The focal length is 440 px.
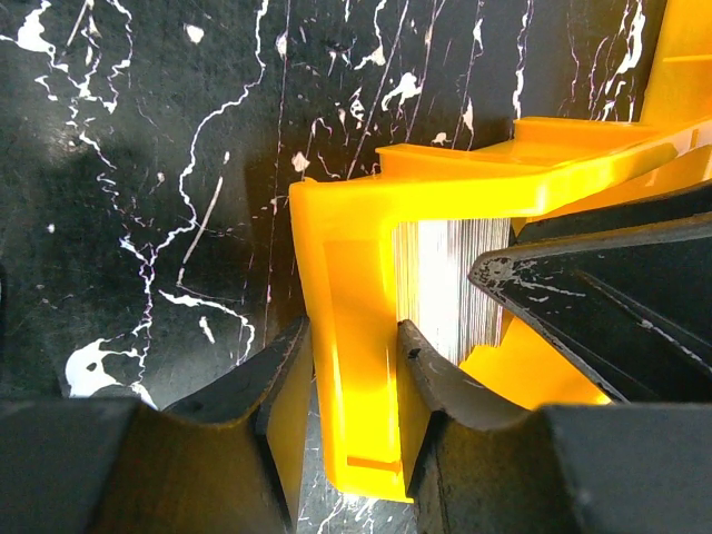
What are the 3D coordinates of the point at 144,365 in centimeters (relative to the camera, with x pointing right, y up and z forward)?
(-6.7, -3.0, 13.5)

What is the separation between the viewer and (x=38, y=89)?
0.326ft

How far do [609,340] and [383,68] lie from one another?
12.1 centimetres

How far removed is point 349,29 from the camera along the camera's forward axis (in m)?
0.15

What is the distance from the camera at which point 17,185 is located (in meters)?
0.10

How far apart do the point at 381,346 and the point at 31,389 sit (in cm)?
9.9

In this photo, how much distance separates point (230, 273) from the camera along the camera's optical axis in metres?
0.14

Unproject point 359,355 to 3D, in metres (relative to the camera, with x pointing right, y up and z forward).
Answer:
(0.001, -0.027, 0.141)

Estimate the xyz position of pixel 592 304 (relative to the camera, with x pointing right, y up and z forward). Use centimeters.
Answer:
(7.5, -1.1, 13.7)

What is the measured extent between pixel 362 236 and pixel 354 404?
0.208 feet

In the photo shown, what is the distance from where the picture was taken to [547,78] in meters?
0.23

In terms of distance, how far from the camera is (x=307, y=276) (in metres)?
0.13

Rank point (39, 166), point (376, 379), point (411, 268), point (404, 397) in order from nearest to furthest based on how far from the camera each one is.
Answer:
point (404, 397), point (39, 166), point (376, 379), point (411, 268)

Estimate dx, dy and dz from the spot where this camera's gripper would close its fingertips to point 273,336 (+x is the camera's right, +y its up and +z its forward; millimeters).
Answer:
(-30, -5, 14)

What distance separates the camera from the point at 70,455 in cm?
3.2

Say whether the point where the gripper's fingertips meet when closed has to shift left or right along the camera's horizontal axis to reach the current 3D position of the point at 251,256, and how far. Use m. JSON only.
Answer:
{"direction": "left", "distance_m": 0.034}

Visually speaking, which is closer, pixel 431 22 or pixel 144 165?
pixel 144 165

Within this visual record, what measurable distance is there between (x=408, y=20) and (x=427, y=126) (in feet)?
0.13

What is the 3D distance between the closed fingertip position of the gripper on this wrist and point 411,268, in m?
0.04

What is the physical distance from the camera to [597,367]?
0.445 feet

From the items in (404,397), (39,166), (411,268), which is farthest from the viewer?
(411,268)

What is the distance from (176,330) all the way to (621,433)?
13.1cm

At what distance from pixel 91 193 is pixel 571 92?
0.813 ft

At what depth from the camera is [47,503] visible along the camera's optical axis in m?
0.03

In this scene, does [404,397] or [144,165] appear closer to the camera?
[404,397]

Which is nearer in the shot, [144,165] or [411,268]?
[144,165]

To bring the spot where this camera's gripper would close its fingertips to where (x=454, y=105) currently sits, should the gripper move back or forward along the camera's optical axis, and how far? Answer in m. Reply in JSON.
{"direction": "forward", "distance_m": 0.039}
